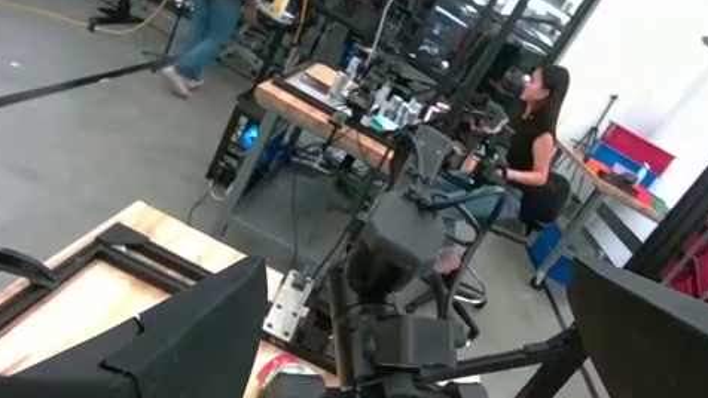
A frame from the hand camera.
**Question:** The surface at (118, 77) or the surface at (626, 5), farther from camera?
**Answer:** The surface at (626, 5)

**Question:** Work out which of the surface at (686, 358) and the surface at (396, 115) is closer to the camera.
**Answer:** The surface at (686, 358)

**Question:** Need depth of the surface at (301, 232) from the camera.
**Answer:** 2.67 m

